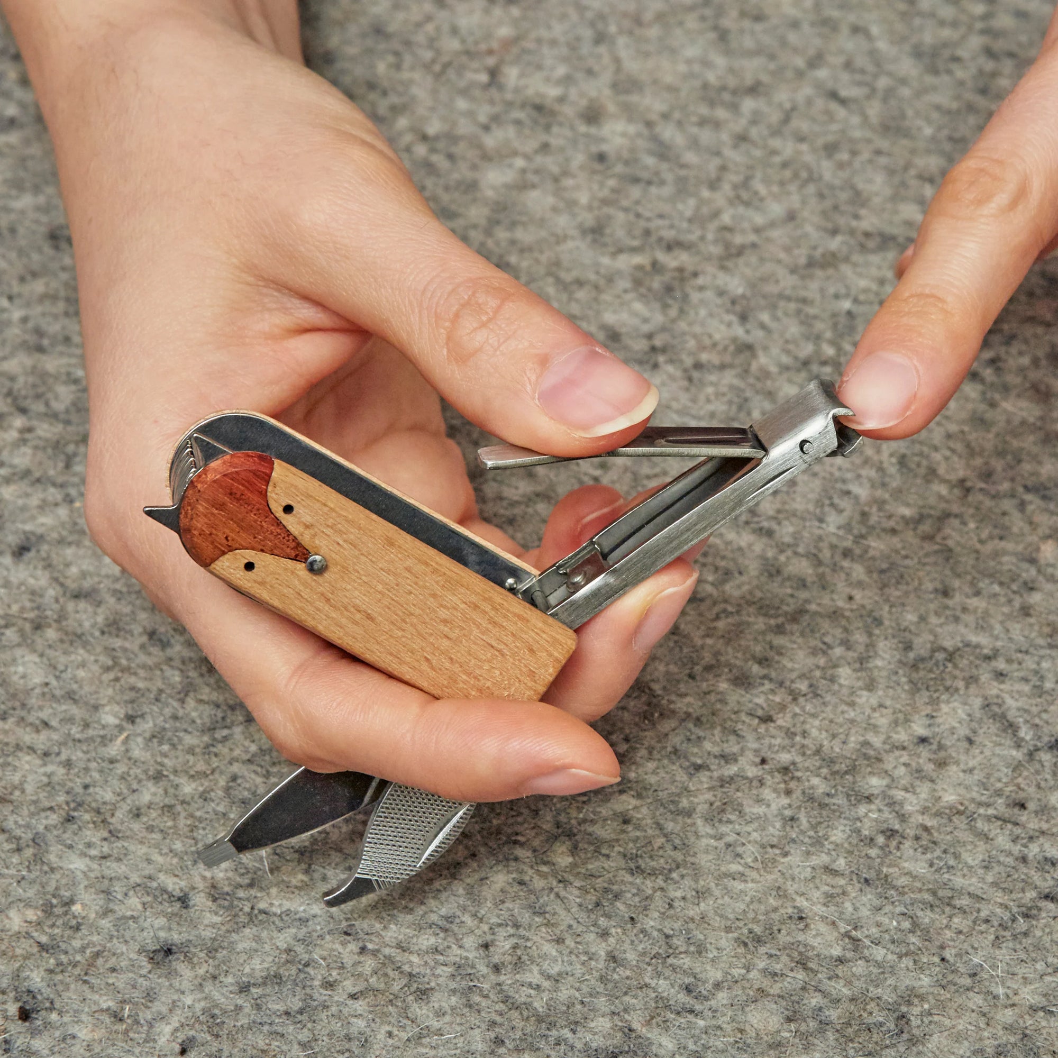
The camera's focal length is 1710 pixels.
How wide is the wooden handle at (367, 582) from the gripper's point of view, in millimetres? 20 mm
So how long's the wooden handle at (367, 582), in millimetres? Around 64 mm, longest side.
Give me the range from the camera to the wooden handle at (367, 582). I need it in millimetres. Somewhere near 266 mm.
